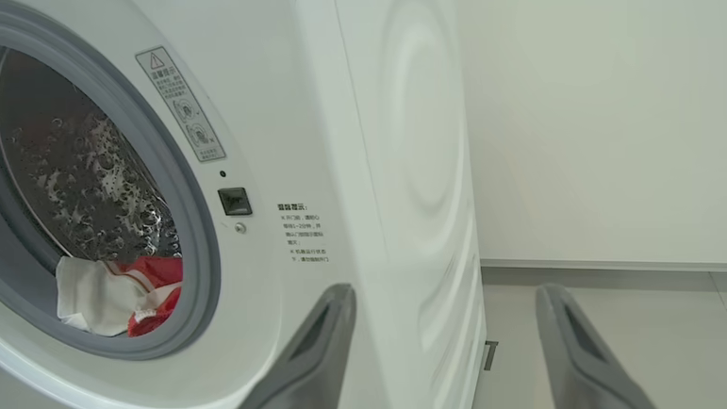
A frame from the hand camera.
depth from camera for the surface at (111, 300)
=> 22 in, roughly.
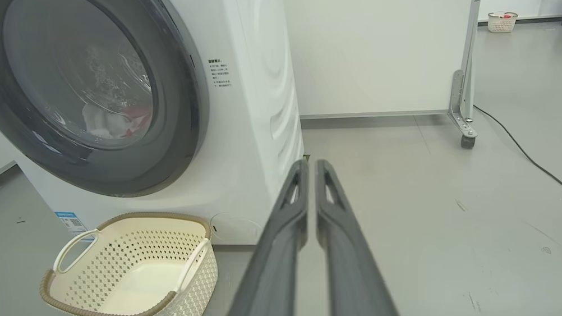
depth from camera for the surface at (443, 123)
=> 44 in, roughly.
